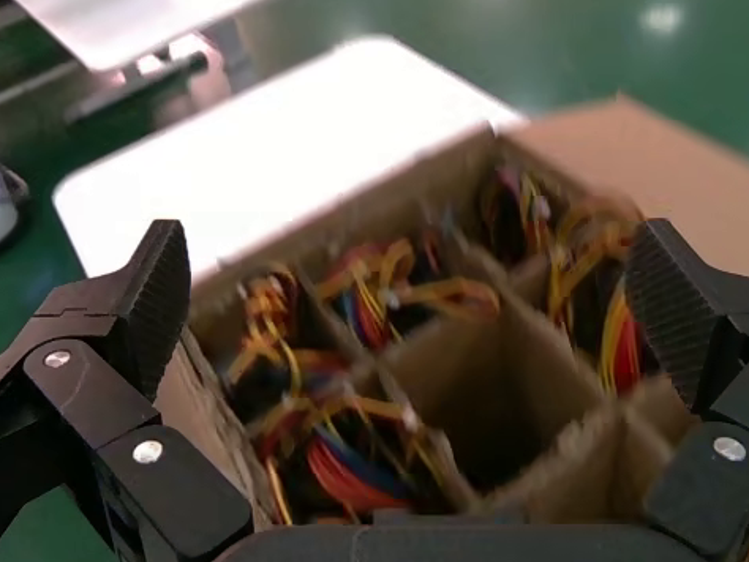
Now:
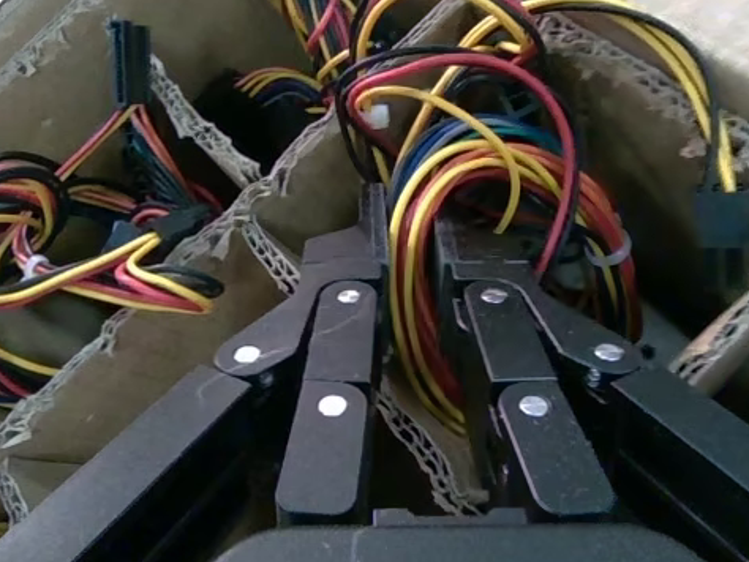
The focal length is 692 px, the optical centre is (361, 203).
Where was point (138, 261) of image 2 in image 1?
[471, 295]
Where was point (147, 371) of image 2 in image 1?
[446, 352]
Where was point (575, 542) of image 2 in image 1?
on the gripper
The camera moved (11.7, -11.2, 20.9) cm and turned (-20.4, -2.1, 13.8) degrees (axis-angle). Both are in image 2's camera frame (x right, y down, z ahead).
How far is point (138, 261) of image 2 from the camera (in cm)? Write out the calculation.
In image 1: (471, 295)
Lens distortion: small
With the camera's turn undone = (471, 295) rotated by (20.4, 2.1, -13.8) degrees = (489, 14)
Parallax in x = 489 − 138 = 351 px
Pixels from centre = 489 − 361 = 128 px
Depth = (focal length × move right − pixels from centre × move ahead) ÷ parallax = (692 × 11.7 − 128 × 20.9) ÷ 351 = (8096.4 − 2675.2) ÷ 351 = 5421.2 ÷ 351 = 15.4 cm
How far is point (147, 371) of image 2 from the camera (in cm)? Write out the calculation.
In image 1: (446, 352)
Lens distortion: small
With the camera's turn undone = (446, 352) rotated by (20.4, 2.1, -13.8) degrees = (475, 77)
Parallax in x = 475 − 147 = 328 px
Pixels from centre = 475 − 361 = 114 px
Depth = (focal length × move right − pixels from centre × move ahead) ÷ parallax = (692 × 11.7 − 114 × 20.9) ÷ 328 = (8096.4 − 2382.6) ÷ 328 = 5713.8 ÷ 328 = 17.4 cm
